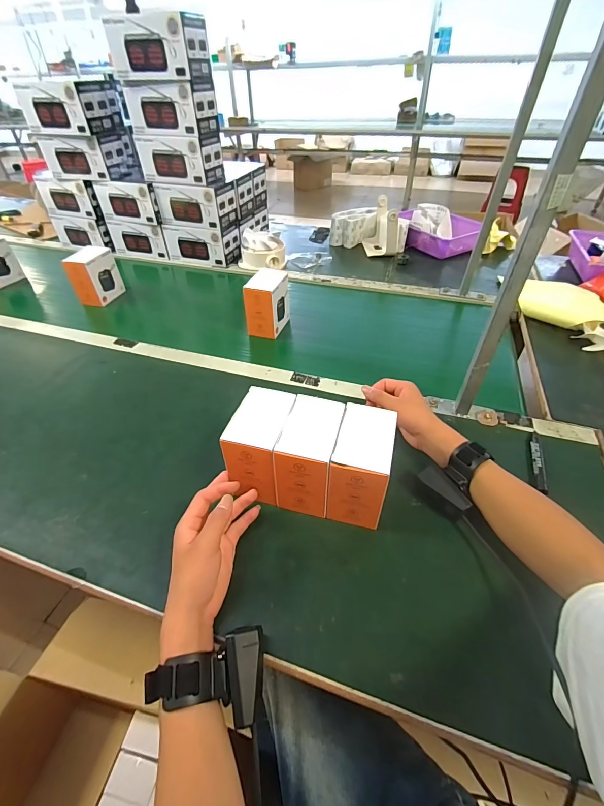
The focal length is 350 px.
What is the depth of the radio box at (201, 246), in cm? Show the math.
Edge pixels: (165, 245), (240, 247)
Physical size ≈ 22.5 cm
Apparent size = √((240 - 165)² + (247 - 245)²) = 75 px
Depth = focal length · physical size / apparent size = 350 · 22.5 / 75 = 105.0 cm
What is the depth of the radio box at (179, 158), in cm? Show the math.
Edge pixels: (138, 158), (223, 163)
Physical size ≈ 22.6 cm
Apparent size = √((223 - 138)² + (163 - 158)²) = 85 px
Depth = focal length · physical size / apparent size = 350 · 22.6 / 85 = 93.1 cm
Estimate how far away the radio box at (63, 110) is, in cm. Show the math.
Edge pixels: (18, 104), (121, 106)
Physical size ≈ 27.4 cm
Apparent size = √((121 - 18)² + (106 - 104)²) = 103 px
Depth = focal length · physical size / apparent size = 350 · 27.4 / 103 = 93.1 cm
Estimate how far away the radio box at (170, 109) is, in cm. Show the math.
Edge pixels: (126, 106), (217, 111)
Physical size ≈ 22.6 cm
Apparent size = √((217 - 126)² + (111 - 106)²) = 91 px
Depth = focal length · physical size / apparent size = 350 · 22.6 / 91 = 86.9 cm
